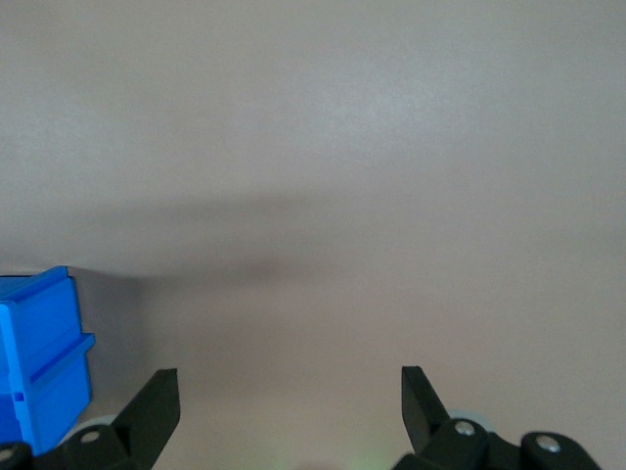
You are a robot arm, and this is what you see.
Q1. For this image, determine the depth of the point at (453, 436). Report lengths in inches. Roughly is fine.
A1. 4 inches

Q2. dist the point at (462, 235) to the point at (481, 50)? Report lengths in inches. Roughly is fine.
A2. 10 inches

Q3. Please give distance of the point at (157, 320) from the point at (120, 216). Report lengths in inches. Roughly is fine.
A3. 7 inches

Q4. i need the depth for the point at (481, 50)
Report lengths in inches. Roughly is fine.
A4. 20 inches

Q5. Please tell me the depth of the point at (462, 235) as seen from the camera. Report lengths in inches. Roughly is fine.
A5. 22 inches

